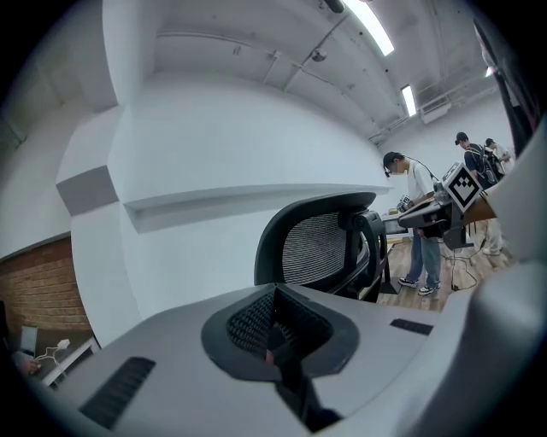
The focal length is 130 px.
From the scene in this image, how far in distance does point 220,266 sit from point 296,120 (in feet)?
6.134

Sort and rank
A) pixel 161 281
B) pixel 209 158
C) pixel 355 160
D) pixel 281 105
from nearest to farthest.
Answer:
pixel 161 281 → pixel 209 158 → pixel 281 105 → pixel 355 160

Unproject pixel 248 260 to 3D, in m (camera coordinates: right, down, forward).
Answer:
(-0.197, 0.317, 0.920)

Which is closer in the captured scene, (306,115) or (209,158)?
(209,158)

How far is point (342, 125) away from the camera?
224.4 cm

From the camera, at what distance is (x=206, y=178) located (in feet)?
2.602

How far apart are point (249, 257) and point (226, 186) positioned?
0.543 m

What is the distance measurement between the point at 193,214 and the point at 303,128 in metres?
1.650

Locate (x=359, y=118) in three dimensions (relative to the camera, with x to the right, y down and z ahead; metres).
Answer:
(2.093, -2.486, 2.372)

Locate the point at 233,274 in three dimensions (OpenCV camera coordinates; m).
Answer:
(-0.288, 0.396, 0.839)

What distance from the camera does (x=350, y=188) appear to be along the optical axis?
5.647 ft

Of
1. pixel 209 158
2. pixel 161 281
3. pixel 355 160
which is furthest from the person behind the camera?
pixel 355 160

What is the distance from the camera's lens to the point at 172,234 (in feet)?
2.317

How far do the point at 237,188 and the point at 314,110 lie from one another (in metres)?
2.143

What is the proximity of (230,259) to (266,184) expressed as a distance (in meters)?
0.623

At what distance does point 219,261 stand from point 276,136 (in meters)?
1.278

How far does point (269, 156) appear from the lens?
1090 mm

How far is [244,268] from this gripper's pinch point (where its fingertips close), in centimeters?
87.1

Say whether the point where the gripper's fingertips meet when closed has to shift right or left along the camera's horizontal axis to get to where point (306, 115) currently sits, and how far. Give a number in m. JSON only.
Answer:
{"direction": "right", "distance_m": 0.474}

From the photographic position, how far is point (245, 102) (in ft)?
3.740

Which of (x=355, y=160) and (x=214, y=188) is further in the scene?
(x=355, y=160)

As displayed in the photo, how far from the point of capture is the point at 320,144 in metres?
1.558

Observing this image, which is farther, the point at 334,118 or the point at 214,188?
the point at 334,118

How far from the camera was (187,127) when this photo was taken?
2.581ft

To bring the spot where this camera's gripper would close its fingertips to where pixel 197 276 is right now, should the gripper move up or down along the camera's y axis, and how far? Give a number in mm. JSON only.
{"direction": "down", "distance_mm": 326}

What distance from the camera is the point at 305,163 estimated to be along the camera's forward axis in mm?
1301

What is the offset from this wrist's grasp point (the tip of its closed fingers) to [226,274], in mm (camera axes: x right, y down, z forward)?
(-342, 334, 703)
